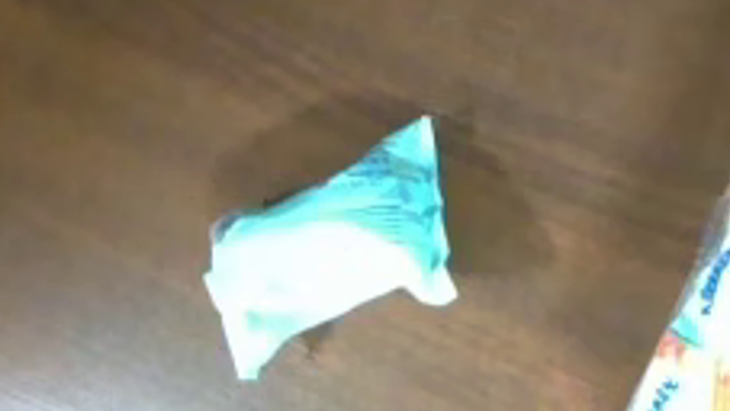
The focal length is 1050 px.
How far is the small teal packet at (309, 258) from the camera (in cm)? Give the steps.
True size ≈ 10.6 cm
Opposite edges: (214, 295), (442, 207)
Size in pixels = √((442 - 214)² + (295 - 207)²) = 244 px
Depth = focal length × true size / size in pixels = 1050 × 10.6 / 244 = 45.6 cm
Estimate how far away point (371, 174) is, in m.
0.443
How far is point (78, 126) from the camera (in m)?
0.533
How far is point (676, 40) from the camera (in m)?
0.457
